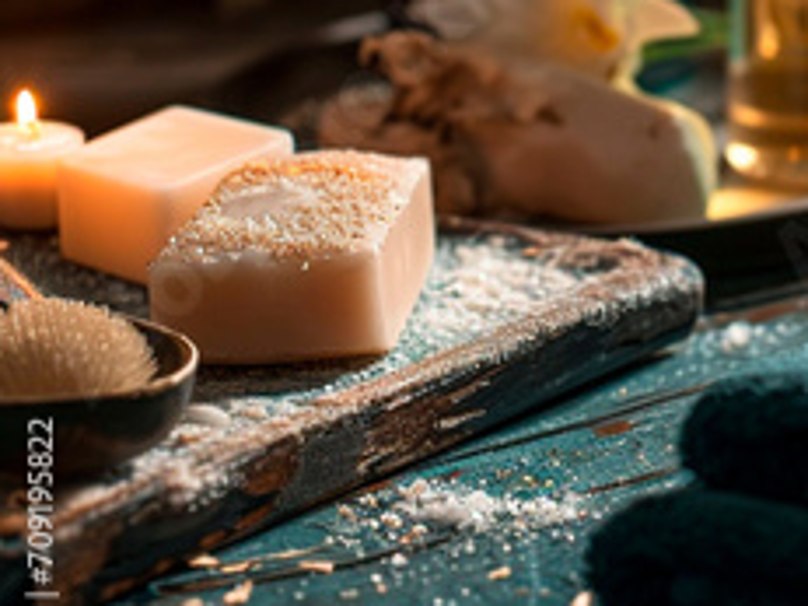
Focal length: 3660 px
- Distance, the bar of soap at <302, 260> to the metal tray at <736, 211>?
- 193 millimeters or so.
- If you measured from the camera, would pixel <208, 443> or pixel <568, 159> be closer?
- That's pixel <208, 443>.
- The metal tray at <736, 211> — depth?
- Looks like 1162 millimeters.
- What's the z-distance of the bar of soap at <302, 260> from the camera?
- Close to 1016 millimeters.
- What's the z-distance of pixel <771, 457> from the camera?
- Around 919 millimeters.
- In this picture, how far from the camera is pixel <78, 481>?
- The camera is 945 millimeters from pixel <78, 481>.
